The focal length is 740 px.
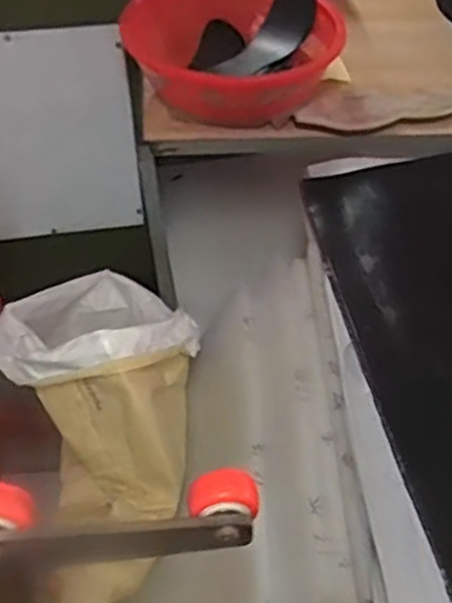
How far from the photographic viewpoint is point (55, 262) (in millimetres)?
1768

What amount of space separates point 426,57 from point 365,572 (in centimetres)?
127.6

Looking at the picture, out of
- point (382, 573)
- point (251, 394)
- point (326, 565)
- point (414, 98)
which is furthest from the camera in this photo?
point (414, 98)

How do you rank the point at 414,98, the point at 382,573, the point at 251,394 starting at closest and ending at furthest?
the point at 382,573 → the point at 251,394 → the point at 414,98

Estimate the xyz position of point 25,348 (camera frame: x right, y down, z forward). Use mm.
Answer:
(-329, 79, 1225)

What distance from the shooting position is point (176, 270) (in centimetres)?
169.1

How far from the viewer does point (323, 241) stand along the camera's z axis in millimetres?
1181

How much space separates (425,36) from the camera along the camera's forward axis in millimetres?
1714

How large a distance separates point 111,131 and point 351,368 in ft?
2.93

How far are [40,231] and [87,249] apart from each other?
111 millimetres

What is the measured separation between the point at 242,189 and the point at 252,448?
0.78 metres

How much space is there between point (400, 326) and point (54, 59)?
92.8 centimetres

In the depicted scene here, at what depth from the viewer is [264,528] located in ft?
3.28

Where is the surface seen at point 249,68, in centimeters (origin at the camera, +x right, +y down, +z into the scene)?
(4.7, -44.6, 147.0)

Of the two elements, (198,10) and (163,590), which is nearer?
(163,590)

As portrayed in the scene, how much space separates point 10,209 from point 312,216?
30.24 inches

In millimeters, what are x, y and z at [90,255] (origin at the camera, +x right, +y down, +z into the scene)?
(-317, -106, 1769)

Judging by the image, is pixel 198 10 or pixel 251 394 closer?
pixel 251 394

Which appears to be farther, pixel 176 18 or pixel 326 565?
pixel 176 18

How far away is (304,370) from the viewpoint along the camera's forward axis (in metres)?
1.04

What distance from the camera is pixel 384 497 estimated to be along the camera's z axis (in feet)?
2.69

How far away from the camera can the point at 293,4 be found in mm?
1519

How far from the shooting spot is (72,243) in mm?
1769
